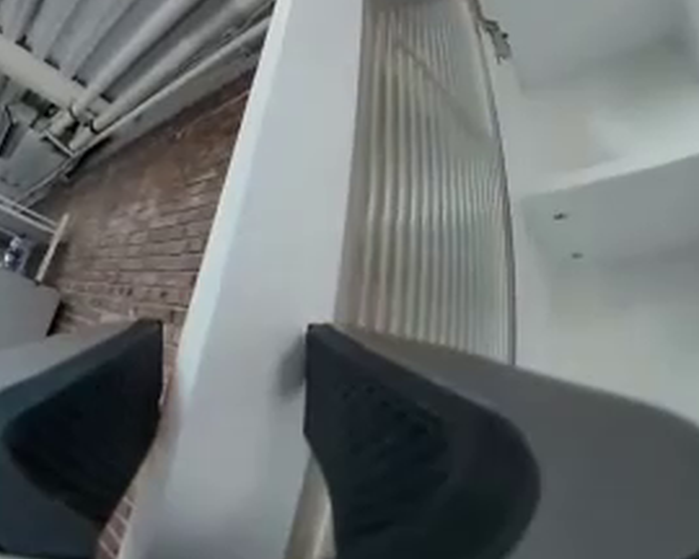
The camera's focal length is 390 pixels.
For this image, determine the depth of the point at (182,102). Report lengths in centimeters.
169.3cm or so.
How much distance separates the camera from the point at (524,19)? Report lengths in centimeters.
That's 47.2cm.
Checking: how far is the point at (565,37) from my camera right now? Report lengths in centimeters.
I'd say 49.7cm.
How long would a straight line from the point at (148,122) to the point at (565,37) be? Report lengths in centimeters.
Somewhere around 215.8cm.
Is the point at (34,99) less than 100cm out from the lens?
No.
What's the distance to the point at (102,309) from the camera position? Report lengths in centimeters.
151.2cm or so.
